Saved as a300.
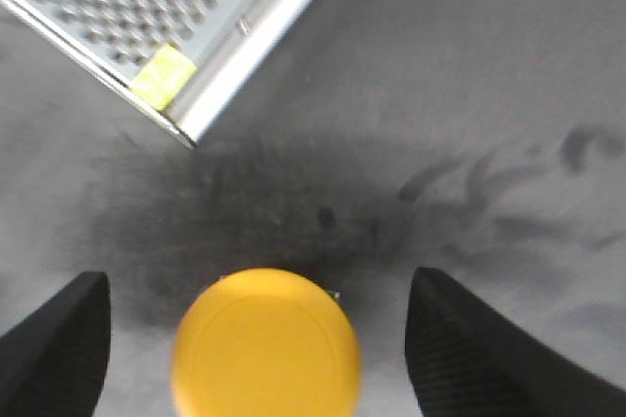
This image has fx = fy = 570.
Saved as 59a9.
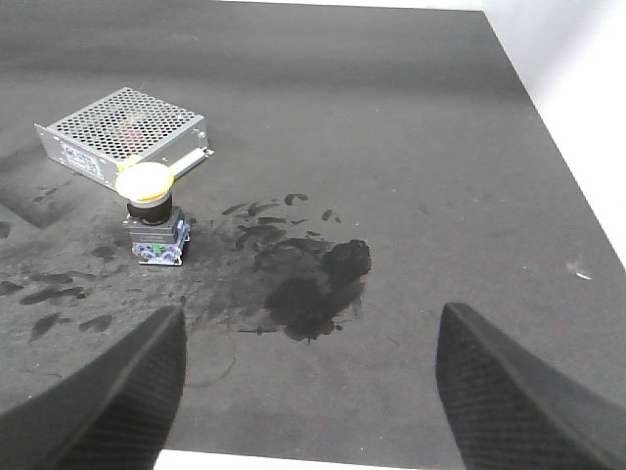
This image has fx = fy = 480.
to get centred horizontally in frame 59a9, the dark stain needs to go right.
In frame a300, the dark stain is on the right.
